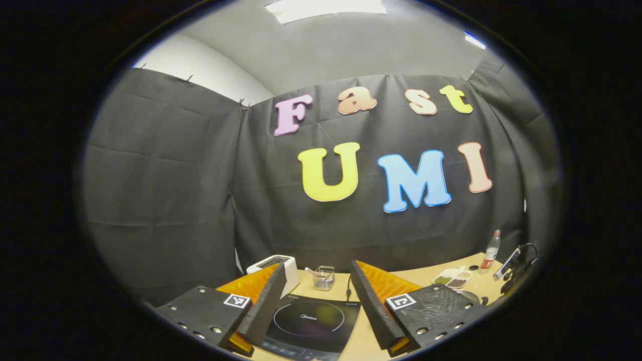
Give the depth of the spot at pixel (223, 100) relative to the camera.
The distance between the lens and the spot at pixel (223, 100) is 111.9 centimeters.
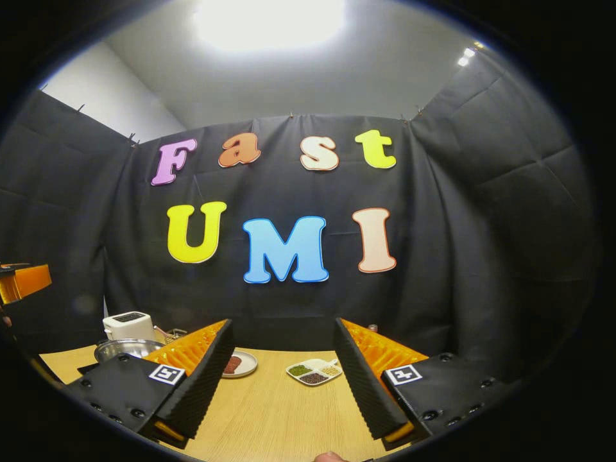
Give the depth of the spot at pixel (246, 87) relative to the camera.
The distance between the lens and the spot at pixel (246, 87) is 185.4 centimeters.
